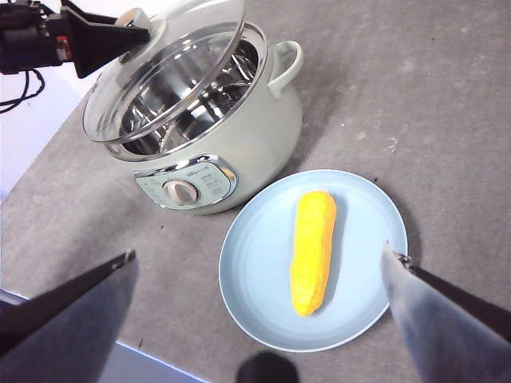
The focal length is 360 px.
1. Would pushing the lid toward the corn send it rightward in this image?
yes
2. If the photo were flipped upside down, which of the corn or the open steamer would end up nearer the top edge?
the corn
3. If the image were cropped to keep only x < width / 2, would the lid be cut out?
no
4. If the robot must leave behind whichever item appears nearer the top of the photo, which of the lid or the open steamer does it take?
the open steamer
